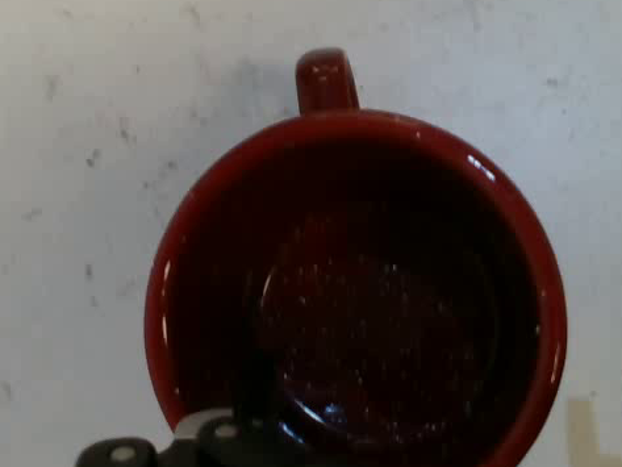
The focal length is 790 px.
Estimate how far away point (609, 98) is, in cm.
26.3
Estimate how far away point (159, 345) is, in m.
0.193
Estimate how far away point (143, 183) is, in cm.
28.9
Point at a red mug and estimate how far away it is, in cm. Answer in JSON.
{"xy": [355, 246], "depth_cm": 25.6}
